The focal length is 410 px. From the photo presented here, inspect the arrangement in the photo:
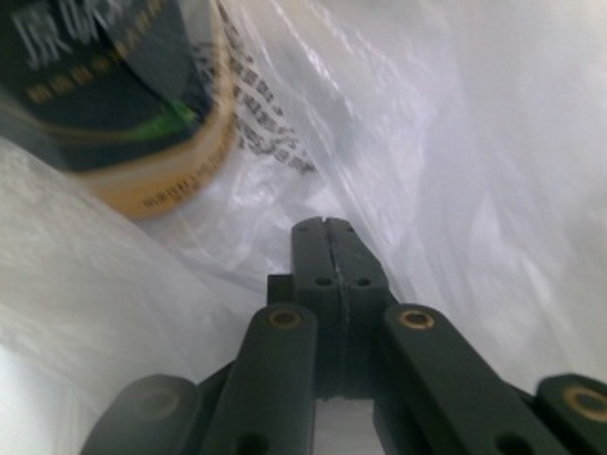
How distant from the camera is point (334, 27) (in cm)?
16.1

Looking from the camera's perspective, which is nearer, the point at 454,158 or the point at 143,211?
the point at 143,211

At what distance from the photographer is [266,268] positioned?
5.03 inches

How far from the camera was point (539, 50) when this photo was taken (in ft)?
0.57

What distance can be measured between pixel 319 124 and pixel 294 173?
0.02m

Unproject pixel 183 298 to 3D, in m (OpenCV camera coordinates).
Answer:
(-0.035, 0.021, 0.119)

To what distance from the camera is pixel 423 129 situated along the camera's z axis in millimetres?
162

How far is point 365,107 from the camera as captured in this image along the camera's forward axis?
15.7 centimetres

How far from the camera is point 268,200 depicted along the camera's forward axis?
138 mm

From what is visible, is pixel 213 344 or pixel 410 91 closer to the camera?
pixel 213 344

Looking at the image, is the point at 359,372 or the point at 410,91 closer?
the point at 359,372

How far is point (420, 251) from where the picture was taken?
147 millimetres

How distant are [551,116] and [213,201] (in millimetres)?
141

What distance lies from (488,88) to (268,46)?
9.0 centimetres

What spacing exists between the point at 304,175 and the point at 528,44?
4.41 inches

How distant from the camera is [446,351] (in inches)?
2.49

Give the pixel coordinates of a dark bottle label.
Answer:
(114,86)

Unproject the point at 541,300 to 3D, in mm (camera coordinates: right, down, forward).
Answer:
(88, 27, 155)
